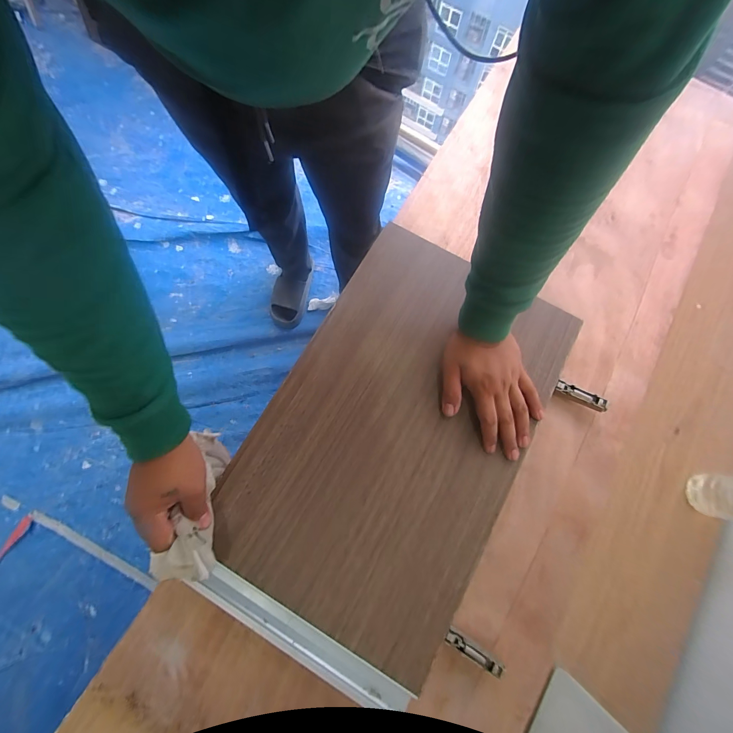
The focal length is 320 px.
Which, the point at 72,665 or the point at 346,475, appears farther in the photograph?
the point at 72,665

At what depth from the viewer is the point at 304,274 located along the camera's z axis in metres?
1.086

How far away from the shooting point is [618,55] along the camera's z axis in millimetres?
178

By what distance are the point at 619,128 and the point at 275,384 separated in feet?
3.219

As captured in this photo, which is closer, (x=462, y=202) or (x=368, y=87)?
(x=368, y=87)

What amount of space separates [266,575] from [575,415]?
0.458 metres

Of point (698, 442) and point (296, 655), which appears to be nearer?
point (296, 655)

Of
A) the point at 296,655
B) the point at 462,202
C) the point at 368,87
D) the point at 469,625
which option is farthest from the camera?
the point at 462,202

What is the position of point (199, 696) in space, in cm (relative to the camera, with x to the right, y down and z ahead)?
(-19.0, 37.6, 36.6)

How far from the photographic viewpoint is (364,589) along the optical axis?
37.1 cm

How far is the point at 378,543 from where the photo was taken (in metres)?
0.385

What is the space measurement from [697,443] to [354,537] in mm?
508

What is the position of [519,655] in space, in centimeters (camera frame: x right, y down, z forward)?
(18.7, 35.3, 39.3)

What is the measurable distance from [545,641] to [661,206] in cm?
67.4

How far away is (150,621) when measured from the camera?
0.376 metres

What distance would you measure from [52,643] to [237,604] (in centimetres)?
99.8

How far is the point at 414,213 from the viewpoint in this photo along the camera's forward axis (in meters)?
0.515

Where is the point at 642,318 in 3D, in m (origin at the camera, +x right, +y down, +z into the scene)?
(0.428, -0.075, 0.498)

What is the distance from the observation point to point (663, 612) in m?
0.421

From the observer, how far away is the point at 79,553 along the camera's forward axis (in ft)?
3.031

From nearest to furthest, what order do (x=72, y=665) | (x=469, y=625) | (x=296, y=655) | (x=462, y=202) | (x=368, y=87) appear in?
1. (x=296, y=655)
2. (x=469, y=625)
3. (x=368, y=87)
4. (x=462, y=202)
5. (x=72, y=665)

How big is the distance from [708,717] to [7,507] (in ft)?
5.537

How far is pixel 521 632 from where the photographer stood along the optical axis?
1.300 feet
